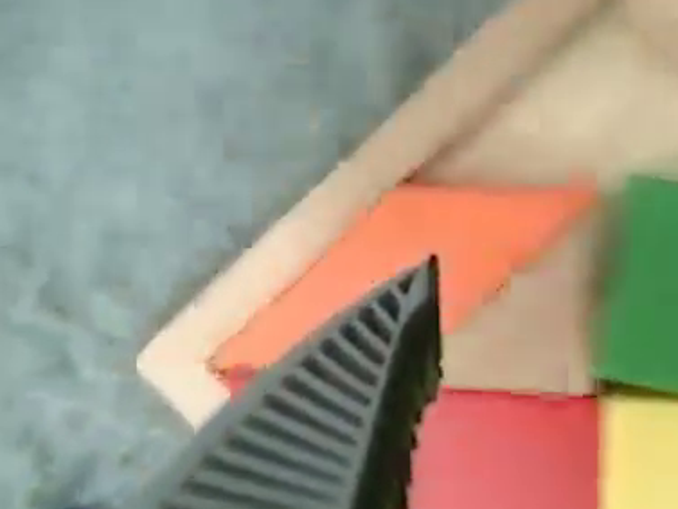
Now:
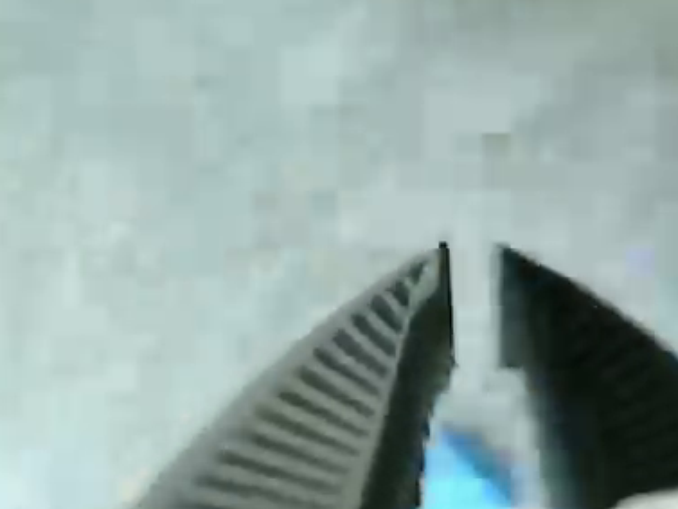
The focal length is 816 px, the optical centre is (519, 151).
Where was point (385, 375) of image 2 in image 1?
on the gripper
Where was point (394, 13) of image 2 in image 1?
out of view
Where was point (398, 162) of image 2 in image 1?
out of view
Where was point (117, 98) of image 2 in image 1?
out of view
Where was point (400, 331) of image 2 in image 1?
on the gripper
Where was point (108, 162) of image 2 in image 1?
out of view
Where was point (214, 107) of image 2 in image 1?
out of view
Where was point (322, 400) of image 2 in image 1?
on the gripper
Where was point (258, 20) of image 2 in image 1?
out of view
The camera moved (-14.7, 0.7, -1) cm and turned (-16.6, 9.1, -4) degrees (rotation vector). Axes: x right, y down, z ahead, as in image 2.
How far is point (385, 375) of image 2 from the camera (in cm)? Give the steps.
Same point in image 1: it moves with the camera, so can't triangulate
Depth: about 9.6 cm
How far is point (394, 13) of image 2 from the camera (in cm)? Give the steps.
Same point in image 1: out of view, so can't triangulate
Depth: about 14.3 cm
